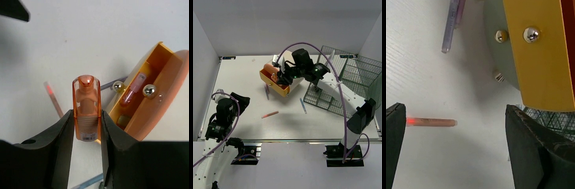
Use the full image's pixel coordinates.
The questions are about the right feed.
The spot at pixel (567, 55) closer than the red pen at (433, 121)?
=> Yep.
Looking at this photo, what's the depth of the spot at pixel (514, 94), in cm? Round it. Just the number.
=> 52
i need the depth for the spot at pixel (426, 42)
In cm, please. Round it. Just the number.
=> 36
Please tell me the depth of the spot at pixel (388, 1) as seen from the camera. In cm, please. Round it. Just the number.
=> 31
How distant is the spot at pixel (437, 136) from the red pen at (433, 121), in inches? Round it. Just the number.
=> 1
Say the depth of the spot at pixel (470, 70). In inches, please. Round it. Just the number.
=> 17
